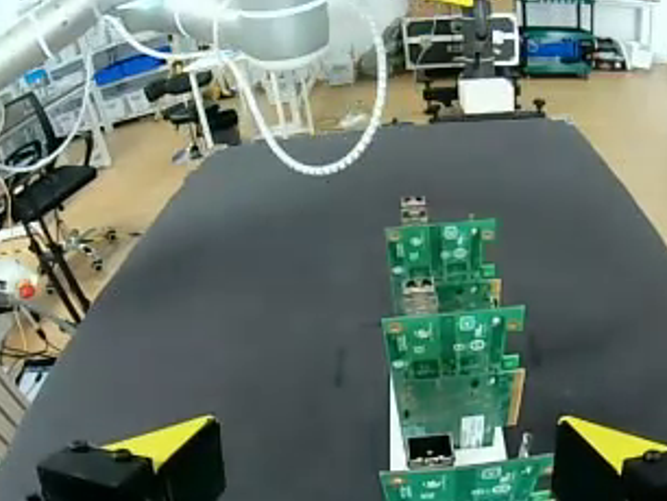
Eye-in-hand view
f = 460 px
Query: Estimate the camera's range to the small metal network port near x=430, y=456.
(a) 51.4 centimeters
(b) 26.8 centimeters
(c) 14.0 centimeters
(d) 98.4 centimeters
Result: (c) 14.0 centimeters
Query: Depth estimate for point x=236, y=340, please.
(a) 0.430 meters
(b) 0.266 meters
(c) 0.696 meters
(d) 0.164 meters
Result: (a) 0.430 meters
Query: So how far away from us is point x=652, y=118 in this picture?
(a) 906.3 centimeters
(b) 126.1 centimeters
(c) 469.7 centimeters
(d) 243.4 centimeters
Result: (d) 243.4 centimeters
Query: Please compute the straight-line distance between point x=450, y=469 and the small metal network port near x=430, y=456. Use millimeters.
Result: 8 millimeters.
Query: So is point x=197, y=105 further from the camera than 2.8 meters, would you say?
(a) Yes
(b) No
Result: (b) No
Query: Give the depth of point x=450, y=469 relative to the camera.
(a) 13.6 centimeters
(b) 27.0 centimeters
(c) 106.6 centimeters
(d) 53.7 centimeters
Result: (a) 13.6 centimeters
